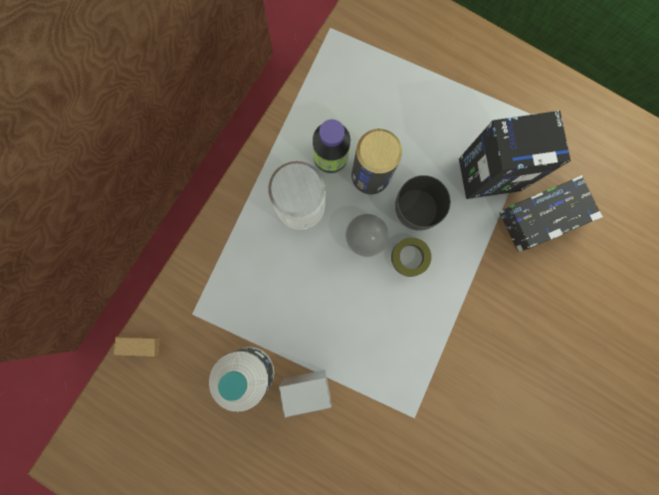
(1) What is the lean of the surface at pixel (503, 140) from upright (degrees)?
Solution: around 89 deg
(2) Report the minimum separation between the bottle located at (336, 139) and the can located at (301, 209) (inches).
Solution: around 1 in
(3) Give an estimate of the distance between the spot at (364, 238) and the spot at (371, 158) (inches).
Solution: around 4 in
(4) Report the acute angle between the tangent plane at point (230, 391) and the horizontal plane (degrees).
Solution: around 0 deg
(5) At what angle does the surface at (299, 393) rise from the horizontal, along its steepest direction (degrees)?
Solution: around 0 deg
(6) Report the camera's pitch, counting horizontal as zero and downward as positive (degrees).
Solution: around 84 deg
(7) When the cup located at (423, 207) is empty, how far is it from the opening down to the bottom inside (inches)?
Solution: around 2 in
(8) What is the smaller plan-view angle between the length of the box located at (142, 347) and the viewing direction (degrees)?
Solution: around 88 deg
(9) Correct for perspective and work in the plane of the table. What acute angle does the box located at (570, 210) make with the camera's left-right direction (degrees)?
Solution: around 23 deg
